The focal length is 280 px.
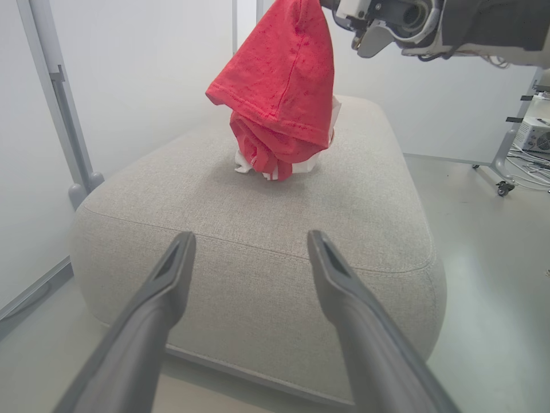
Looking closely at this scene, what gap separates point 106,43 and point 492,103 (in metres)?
1.491

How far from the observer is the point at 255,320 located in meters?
0.354

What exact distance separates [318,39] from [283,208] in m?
0.198

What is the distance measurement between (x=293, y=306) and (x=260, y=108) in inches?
9.43

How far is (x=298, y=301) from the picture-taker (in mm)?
329

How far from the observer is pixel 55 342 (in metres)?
0.545

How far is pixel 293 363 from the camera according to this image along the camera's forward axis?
14.76 inches

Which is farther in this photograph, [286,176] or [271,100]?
[286,176]

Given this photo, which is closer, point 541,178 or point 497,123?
point 497,123

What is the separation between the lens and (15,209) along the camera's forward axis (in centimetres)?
52.6

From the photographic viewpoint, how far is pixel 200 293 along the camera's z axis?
359mm

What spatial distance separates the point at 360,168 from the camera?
483mm

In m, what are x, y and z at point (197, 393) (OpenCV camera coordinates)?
(-0.144, 0.350, 0.491)

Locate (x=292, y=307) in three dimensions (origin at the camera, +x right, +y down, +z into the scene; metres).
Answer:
(0.021, 0.122, 0.332)

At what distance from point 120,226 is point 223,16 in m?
1.244

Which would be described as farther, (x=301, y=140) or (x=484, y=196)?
(x=484, y=196)

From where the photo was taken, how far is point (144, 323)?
0.220 feet

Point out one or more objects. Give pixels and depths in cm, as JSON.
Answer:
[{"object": "red garment", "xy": [285, 86], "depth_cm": 32.6}]
